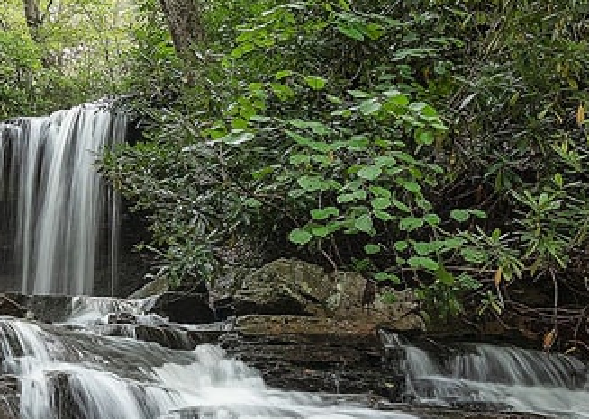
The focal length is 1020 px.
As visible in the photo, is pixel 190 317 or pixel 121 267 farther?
pixel 121 267

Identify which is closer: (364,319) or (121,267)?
(364,319)

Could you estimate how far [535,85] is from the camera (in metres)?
8.45

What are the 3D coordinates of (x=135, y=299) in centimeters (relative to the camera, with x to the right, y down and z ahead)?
(-161, 91, 1031)

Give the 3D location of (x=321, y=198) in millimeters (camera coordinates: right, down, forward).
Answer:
(225, -86, 8986)

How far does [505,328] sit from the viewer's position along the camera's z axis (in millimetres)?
8853

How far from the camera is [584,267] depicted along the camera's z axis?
28.7 ft

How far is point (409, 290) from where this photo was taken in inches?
337

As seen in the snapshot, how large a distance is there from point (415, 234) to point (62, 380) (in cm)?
380

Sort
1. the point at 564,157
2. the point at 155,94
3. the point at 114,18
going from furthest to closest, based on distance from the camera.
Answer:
1. the point at 114,18
2. the point at 155,94
3. the point at 564,157

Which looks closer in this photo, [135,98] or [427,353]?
[427,353]

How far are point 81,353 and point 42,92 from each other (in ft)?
30.8

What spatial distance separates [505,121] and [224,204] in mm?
2583

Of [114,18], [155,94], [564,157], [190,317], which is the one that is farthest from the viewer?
[114,18]

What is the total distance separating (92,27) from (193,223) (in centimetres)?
1343

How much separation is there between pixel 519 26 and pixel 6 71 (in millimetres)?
9549

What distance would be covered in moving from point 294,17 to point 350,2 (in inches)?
20.0

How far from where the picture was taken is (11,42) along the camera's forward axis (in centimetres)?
1581

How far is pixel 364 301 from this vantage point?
348 inches

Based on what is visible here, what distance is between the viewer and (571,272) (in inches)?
355

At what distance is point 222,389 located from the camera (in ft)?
25.5

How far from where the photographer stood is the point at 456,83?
9.01 m

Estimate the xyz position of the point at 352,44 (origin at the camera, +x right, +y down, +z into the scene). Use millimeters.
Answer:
(502, -1477, 9524)
